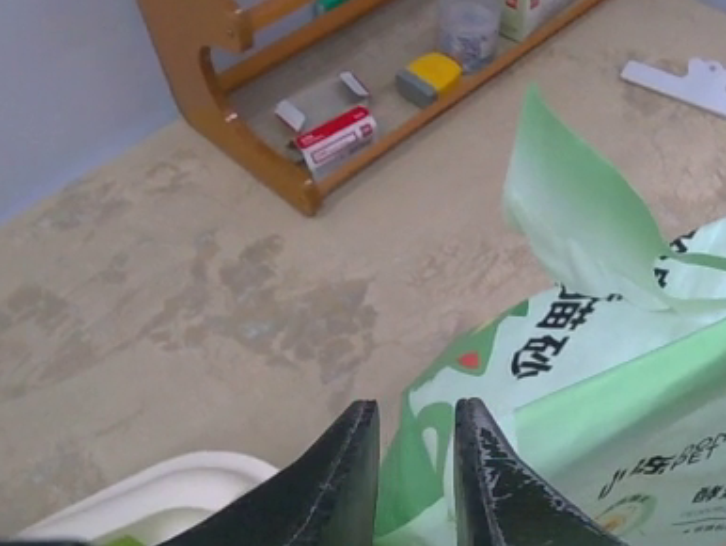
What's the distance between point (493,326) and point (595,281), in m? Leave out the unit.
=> 0.063
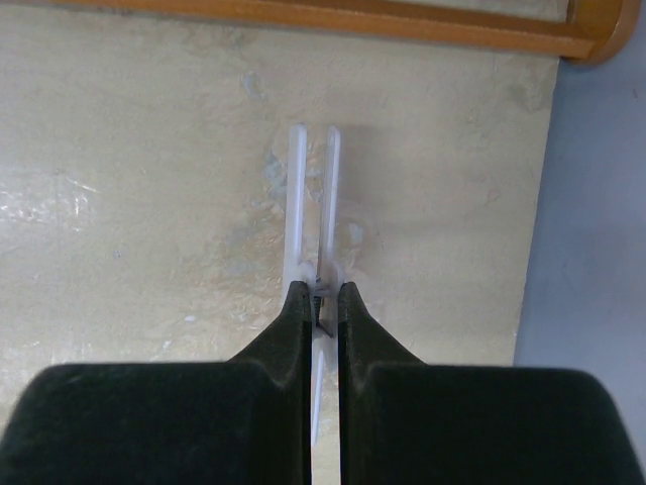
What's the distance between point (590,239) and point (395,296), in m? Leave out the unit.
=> 0.119
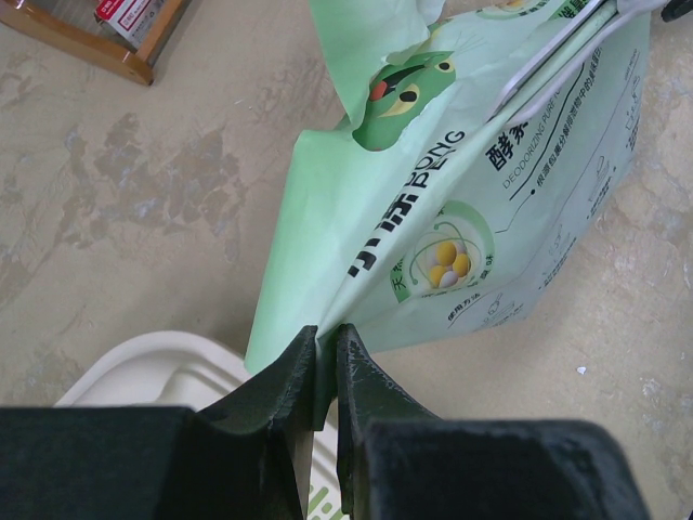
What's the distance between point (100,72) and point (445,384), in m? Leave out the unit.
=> 0.405
